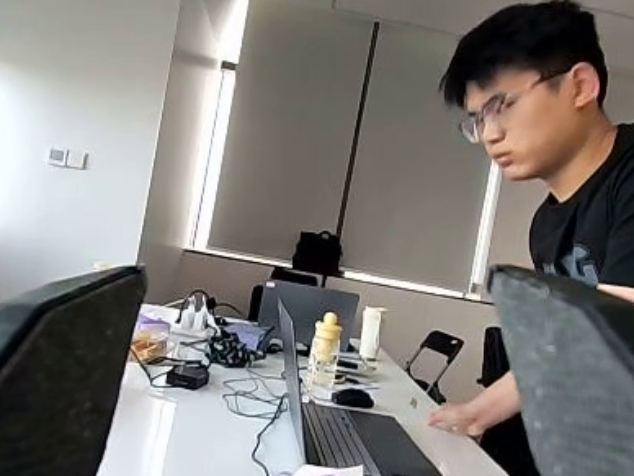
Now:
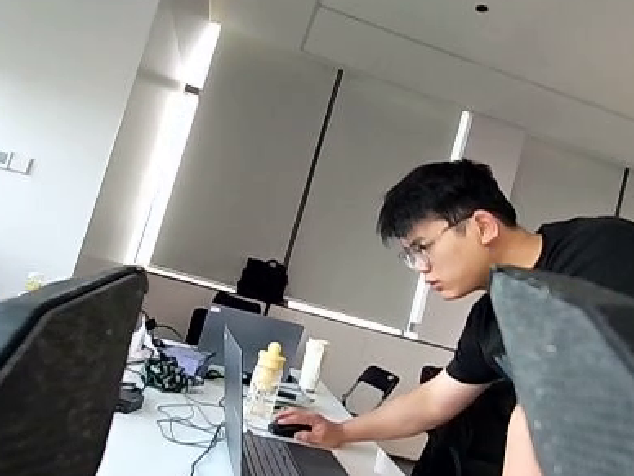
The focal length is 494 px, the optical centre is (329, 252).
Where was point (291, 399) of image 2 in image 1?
[353, 369]
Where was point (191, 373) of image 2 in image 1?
[253, 348]
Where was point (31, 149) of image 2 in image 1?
[84, 145]
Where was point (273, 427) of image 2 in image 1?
[336, 397]
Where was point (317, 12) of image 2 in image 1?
out of view
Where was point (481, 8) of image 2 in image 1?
out of view
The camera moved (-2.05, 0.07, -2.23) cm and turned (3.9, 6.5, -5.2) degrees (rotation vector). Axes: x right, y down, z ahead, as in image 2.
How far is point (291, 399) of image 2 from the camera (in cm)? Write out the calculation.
In image 1: (353, 369)
Lens distortion: small
Corrected for the turn = (353, 369) rotated by (-3.9, -6.5, 5.2) degrees = (284, 405)
Parallax in x = 284 - 291 = -7 px, too small to triangulate
Estimated depth ~ 144.2 cm
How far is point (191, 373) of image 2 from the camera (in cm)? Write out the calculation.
In image 1: (253, 348)
Lens distortion: small
Corrected for the turn = (253, 348) rotated by (-3.9, -6.5, 5.2) degrees = (182, 376)
Parallax in x = 182 - 191 = -9 px, too small to triangulate
Estimated depth ~ 132.5 cm
